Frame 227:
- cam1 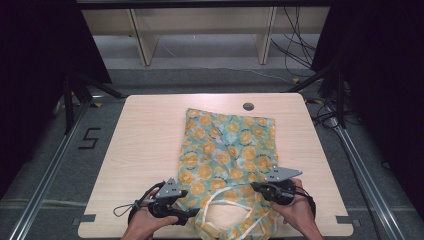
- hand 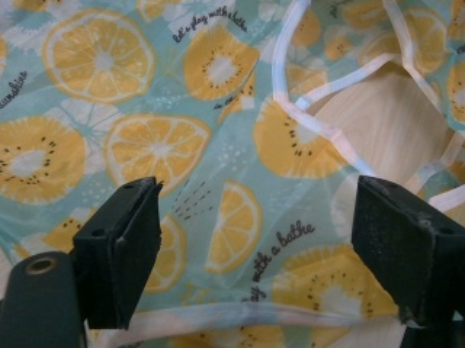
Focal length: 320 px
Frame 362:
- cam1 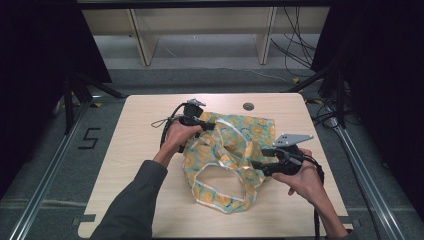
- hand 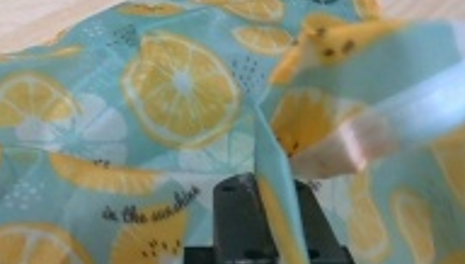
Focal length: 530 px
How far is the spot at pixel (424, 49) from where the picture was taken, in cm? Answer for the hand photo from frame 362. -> 14.5
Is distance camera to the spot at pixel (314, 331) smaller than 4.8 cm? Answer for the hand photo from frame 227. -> no
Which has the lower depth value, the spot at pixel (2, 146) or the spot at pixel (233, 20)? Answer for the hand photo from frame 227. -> spot at pixel (2, 146)
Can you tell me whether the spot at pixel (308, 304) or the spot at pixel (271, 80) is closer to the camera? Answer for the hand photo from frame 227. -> spot at pixel (308, 304)
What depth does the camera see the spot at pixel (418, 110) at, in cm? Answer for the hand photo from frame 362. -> 14.6
